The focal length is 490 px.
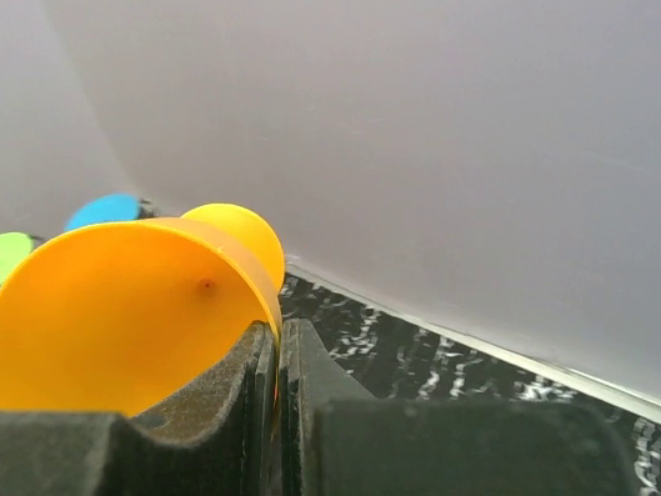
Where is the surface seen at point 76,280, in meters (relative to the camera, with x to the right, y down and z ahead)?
(-0.077, 0.010, 0.144)

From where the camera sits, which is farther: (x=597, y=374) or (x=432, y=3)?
(x=597, y=374)

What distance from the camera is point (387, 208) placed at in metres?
0.686

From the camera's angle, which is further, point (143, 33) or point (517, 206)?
point (143, 33)

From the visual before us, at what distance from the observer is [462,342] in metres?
0.724

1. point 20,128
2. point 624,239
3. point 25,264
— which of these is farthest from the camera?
point 20,128

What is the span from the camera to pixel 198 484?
5.0 centimetres

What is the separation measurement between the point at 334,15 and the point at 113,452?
0.588 meters

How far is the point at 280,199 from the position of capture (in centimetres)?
80.1

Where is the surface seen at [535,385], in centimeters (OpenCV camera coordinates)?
(27.5, 18.5, 66.4)

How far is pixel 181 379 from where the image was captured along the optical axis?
0.606 ft

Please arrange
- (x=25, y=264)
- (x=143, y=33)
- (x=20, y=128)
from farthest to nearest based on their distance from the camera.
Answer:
(x=20, y=128)
(x=143, y=33)
(x=25, y=264)

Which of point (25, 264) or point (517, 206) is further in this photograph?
point (517, 206)

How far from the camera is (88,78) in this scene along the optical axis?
34.44 inches

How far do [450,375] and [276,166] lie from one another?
399 mm

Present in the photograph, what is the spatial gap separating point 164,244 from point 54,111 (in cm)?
87.3

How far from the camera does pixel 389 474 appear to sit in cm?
3.3

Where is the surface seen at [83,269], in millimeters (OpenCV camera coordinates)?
(-74, 6, 143)

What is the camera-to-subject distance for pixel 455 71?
0.522m

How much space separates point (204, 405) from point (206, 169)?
82.6cm

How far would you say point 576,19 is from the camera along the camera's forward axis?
1.436 ft

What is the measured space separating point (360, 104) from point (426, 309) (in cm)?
32.9

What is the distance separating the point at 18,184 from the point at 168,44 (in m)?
0.393
